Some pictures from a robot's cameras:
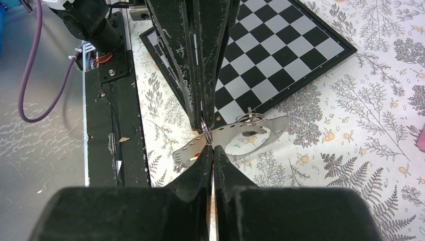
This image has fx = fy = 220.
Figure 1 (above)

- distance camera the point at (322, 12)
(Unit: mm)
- 443 mm
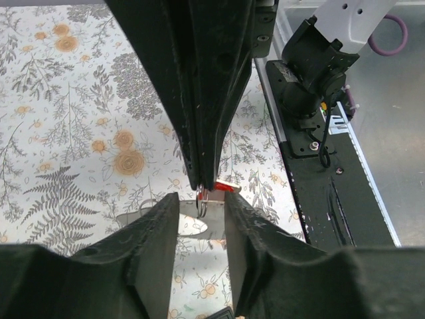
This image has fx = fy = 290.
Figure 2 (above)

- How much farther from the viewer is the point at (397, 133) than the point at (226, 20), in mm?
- 395 mm
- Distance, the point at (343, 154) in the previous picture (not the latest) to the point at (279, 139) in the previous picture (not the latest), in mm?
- 101 mm
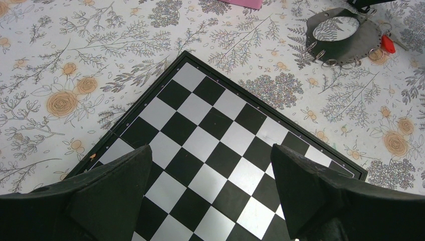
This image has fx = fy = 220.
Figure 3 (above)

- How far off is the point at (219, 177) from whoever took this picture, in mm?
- 270 mm
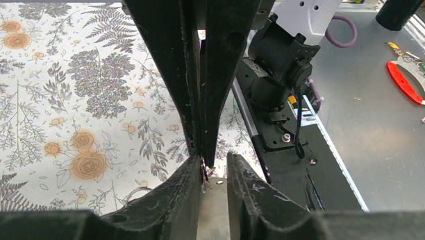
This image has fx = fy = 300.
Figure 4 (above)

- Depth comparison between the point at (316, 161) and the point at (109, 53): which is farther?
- the point at (109, 53)
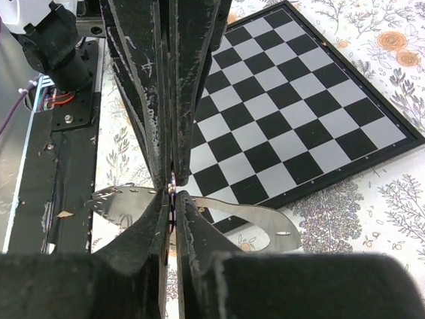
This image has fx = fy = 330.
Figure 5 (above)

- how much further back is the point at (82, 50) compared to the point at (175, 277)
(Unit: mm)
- 189 mm
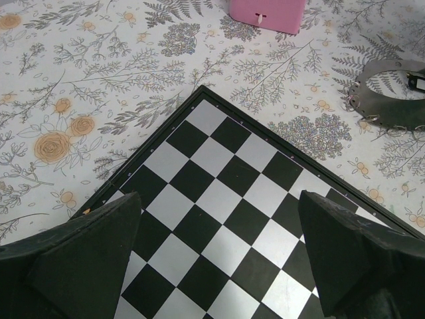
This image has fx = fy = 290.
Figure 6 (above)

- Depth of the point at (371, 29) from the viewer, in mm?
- 436 mm
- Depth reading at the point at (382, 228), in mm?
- 92 mm
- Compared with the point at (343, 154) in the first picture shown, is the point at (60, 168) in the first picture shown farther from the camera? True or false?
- true
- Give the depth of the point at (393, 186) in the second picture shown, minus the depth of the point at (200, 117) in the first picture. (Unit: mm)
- 306 mm
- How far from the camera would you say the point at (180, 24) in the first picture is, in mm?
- 110 mm
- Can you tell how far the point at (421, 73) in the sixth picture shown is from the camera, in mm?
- 401 mm
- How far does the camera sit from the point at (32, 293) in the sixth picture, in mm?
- 68 mm
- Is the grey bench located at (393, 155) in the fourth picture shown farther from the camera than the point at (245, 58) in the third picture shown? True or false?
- true
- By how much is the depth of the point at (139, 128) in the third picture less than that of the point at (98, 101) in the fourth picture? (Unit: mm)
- 182 mm
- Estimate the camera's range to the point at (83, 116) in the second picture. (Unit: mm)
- 452 mm
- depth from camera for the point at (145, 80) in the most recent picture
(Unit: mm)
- 376 mm
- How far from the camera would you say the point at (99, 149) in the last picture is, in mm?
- 335 mm
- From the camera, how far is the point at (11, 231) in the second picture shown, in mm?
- 363 mm
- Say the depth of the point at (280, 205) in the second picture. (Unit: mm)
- 415 mm
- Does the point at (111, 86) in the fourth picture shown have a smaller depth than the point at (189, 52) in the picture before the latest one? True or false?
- false
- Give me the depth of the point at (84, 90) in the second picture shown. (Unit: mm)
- 475 mm
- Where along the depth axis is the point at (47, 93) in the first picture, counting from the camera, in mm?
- 514 mm
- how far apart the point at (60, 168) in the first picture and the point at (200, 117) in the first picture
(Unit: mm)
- 438 mm
